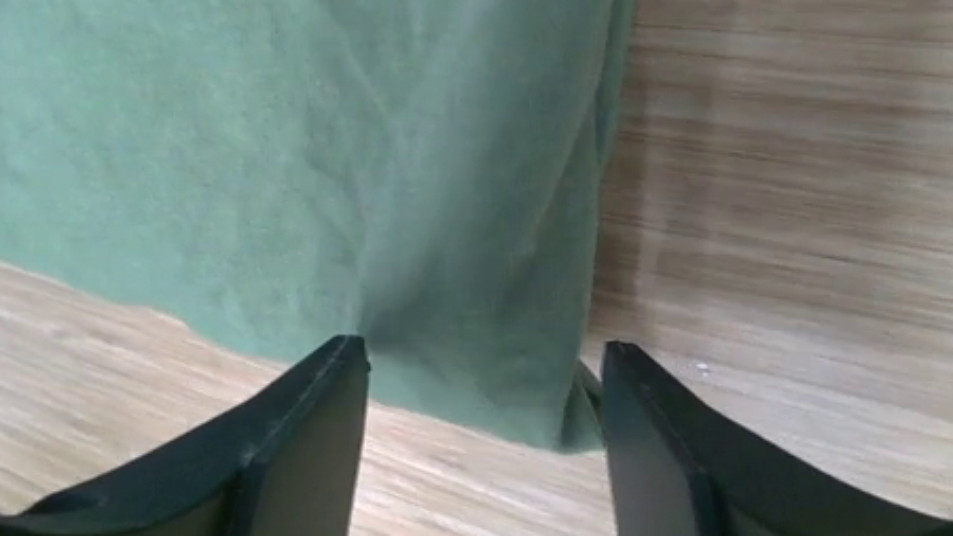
How far does the camera sit from the cloth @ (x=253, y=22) (cm)? Use a full sentence. By my estimate, the cloth is 16.0 centimetres from the camera.
In which direction and by how much should the end effector translate sideways to align with the cloth (cm)? Use a full sentence. The side offset from the fingertips to the cloth works out to 4.4 centimetres left.
